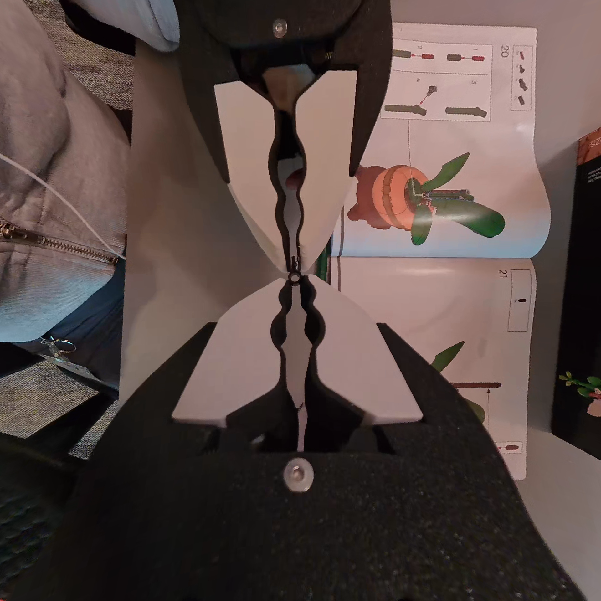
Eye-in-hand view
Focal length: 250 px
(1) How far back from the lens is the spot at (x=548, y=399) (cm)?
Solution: roughly 22.4 cm
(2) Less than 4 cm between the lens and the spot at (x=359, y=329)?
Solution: no
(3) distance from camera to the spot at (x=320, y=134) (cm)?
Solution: roughly 11.6 cm
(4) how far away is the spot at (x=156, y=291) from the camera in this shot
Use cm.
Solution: roughly 21.2 cm
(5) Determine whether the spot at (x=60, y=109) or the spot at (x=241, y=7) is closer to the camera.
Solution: the spot at (x=241, y=7)
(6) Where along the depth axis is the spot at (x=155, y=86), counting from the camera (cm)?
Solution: roughly 20.8 cm
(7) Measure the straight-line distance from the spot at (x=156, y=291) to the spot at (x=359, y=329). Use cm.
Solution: roughly 18.8 cm
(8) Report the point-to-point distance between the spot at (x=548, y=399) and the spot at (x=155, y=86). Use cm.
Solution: roughly 43.2 cm
